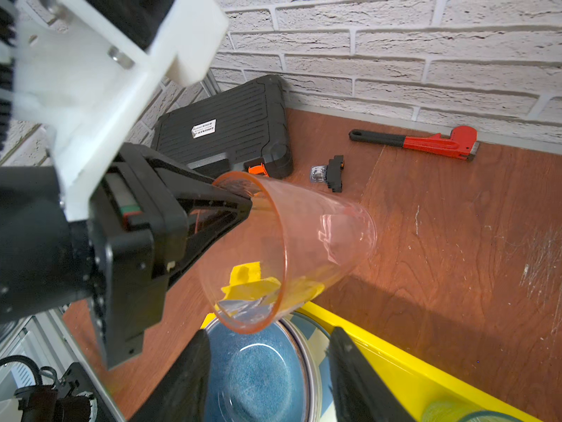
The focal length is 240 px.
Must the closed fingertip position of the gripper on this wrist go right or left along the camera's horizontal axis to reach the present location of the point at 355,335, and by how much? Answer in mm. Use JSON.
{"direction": "right", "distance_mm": 92}

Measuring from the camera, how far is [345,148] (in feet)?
1.739

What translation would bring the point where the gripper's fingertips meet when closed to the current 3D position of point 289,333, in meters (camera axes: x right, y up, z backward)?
(0.015, -0.075, -0.162)

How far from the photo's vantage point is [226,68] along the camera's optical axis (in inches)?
27.45

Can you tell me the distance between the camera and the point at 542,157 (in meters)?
0.413

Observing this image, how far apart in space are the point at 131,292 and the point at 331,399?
0.321 metres

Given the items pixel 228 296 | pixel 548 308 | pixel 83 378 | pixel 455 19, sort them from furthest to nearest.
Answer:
1. pixel 83 378
2. pixel 455 19
3. pixel 548 308
4. pixel 228 296

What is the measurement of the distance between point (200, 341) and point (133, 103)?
7.8 centimetres

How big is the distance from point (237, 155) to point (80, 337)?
511 mm

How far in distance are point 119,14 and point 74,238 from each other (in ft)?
0.236

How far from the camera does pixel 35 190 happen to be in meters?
0.081

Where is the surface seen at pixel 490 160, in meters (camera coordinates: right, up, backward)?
(0.366, 0.082, -0.432)

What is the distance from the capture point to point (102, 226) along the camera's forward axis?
7.3 centimetres

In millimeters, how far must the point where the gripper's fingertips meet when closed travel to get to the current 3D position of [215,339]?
229

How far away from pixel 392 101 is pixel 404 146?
11.1cm

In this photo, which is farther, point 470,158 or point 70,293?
point 470,158

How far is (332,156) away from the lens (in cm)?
53.0

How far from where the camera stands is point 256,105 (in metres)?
0.559

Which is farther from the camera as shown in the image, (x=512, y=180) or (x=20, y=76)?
(x=512, y=180)

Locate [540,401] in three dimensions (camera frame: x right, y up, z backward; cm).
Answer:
(30.2, -20.7, -29.7)

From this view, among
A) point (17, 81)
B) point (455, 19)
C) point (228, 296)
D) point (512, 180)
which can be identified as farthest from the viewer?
point (512, 180)

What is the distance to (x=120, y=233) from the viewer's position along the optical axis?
74 mm

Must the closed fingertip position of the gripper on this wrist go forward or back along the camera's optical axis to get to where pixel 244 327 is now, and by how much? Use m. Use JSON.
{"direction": "forward", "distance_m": 0.051}

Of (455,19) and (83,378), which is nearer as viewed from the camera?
(455,19)

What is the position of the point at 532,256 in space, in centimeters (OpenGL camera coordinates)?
(35.8, -6.0, -35.9)

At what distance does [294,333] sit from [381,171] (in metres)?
0.350

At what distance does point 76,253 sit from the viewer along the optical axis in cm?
8.5
